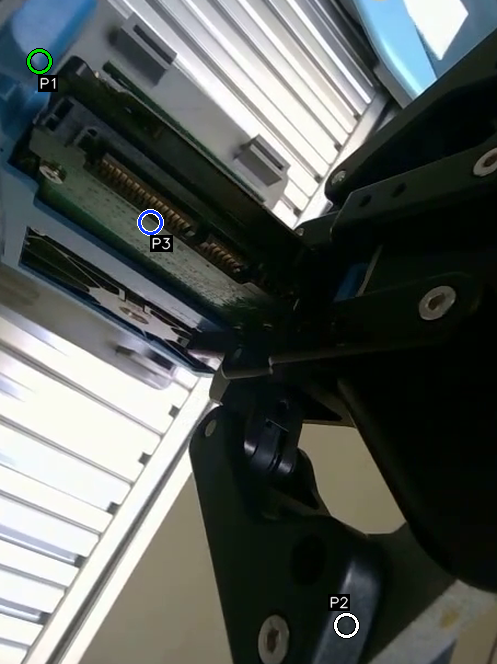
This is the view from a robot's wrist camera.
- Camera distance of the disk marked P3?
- 105 mm.
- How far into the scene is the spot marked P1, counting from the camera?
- 80 mm.
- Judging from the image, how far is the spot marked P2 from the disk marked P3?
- 90 mm.
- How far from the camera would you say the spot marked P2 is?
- 62 mm.
